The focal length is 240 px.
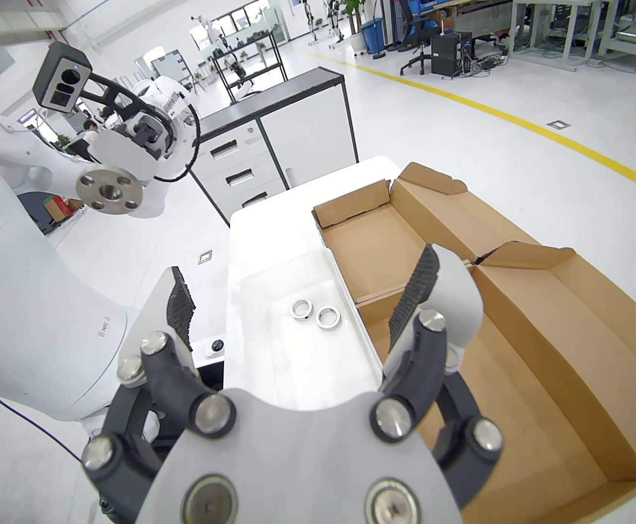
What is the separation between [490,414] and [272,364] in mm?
351

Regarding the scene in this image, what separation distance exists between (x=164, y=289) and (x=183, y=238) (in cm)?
243.5

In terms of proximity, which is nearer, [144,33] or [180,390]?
[180,390]

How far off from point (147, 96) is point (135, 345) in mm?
394

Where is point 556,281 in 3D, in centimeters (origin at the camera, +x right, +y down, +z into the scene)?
(47.2, 5.5, 41.3)

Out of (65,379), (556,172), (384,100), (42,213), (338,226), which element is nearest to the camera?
(65,379)

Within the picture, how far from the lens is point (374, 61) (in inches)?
165.50

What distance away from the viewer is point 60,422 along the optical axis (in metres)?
1.354

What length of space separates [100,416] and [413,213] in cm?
73.7

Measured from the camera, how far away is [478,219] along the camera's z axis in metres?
0.548

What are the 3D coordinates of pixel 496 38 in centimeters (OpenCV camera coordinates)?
(265.6, -296.5, 297.1)

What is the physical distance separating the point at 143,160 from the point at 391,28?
559.6 cm

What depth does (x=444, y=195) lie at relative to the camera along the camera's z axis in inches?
25.33

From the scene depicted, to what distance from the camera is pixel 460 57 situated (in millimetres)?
2687

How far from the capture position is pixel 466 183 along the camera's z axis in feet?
5.294

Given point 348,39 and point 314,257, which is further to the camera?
point 348,39

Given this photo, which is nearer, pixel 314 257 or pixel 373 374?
pixel 373 374

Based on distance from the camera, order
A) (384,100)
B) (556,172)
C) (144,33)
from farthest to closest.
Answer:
(144,33) > (384,100) > (556,172)

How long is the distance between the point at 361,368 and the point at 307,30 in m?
7.477

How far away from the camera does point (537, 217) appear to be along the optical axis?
4.117 ft

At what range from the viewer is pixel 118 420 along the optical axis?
0.065 m

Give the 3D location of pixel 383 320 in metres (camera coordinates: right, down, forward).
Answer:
(0.142, 0.126, 0.439)

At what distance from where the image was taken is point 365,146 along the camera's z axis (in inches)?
93.72
